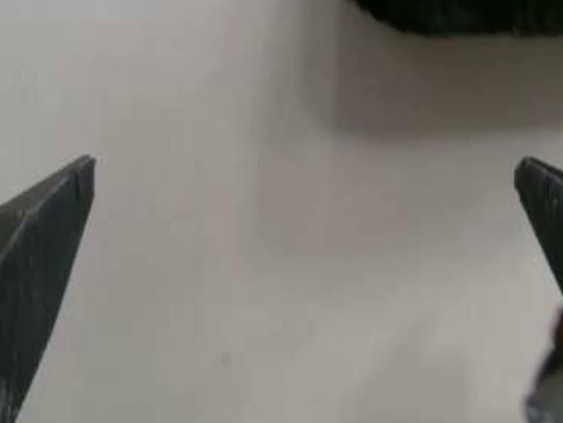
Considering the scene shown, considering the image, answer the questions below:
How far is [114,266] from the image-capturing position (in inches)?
15.15

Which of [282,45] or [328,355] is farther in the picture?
[328,355]

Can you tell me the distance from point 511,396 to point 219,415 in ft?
0.94

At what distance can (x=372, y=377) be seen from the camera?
0.47 m

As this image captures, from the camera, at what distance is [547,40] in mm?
396

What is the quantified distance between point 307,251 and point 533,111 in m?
0.20

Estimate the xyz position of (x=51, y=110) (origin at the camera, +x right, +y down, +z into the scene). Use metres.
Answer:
(-0.158, -0.052, 0.335)

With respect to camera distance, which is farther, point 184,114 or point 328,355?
point 328,355

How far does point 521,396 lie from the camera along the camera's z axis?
51.8cm

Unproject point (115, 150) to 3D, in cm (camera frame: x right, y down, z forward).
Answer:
(-11.9, -3.2, 35.4)

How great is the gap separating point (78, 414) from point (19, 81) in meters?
0.22

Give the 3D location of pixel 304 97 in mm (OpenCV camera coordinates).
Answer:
(16, -62, 369)

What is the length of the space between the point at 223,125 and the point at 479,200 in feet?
0.73

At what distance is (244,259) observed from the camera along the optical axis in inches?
15.96

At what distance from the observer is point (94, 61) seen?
32.9cm

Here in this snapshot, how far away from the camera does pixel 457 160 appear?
415 millimetres

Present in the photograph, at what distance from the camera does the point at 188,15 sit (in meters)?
0.33

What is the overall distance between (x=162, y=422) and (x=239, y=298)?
11.3cm

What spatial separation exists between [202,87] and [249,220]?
0.09 m

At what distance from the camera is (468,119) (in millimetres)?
405
